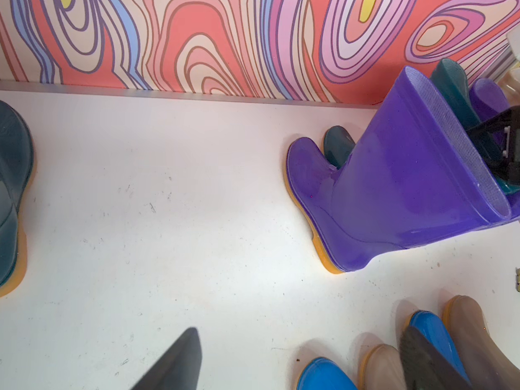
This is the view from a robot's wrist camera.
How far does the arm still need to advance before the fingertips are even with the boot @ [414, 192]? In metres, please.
0.194 m
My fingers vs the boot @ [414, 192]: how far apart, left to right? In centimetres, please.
11.8 cm right
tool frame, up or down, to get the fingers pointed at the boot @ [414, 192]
down
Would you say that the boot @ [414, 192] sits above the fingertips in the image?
yes
